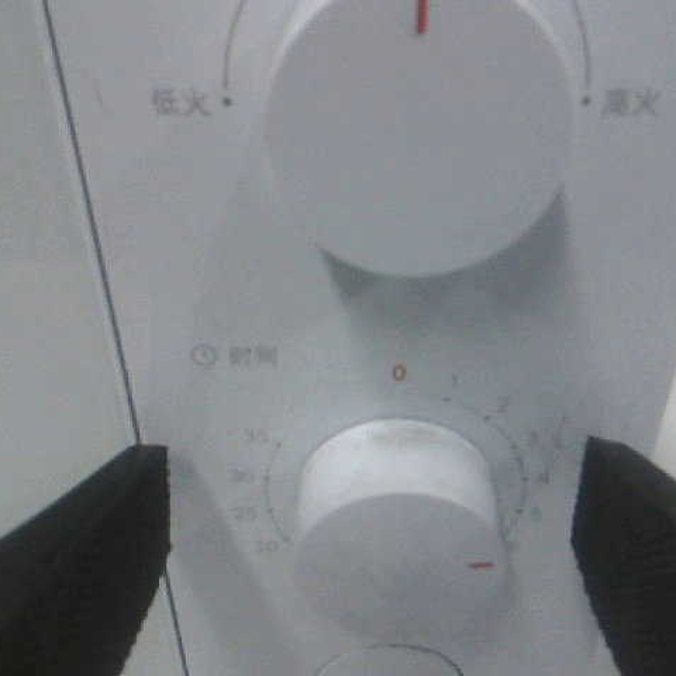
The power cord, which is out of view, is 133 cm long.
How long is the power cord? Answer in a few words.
133 cm

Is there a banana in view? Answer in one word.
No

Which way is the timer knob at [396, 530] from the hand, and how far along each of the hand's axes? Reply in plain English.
0.3 centimetres to the right, 0.2 centimetres down and 0.8 centimetres back to get there.

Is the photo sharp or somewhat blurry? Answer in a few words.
Somewhat blurry

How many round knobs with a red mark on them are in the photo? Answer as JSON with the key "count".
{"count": 2}

